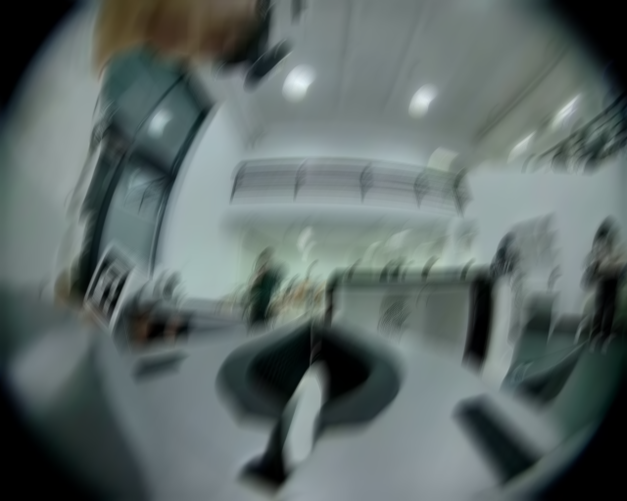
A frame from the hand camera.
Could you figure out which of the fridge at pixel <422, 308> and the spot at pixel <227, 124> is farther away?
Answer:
The spot at pixel <227, 124>
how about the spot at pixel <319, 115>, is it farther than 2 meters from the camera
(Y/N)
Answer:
Y
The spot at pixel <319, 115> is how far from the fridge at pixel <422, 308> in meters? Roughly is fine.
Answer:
Approx. 4.2 meters
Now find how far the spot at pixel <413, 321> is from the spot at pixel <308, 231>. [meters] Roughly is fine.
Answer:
Approx. 4.1 meters
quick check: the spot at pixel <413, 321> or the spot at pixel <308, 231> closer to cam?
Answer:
The spot at pixel <413, 321>
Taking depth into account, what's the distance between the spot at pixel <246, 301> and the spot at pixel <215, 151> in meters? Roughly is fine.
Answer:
Approx. 3.7 meters
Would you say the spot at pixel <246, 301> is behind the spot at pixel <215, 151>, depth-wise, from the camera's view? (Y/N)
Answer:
Y
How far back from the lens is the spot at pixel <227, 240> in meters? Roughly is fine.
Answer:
Approx. 3.3 meters
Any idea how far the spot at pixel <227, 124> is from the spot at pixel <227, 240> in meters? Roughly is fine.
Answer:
Approx. 2.8 meters
